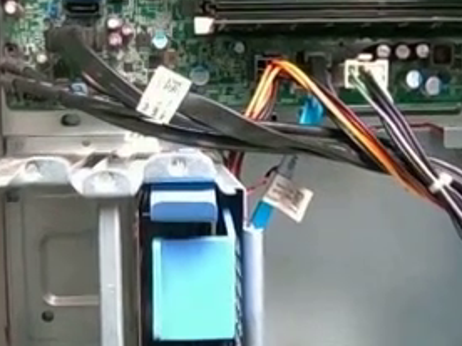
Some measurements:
need width of the blue block located at <195, 269>
Roughly is fine.
2 cm
what depth is the blue block located at <195, 269> at
Roughly is fine.
17 cm
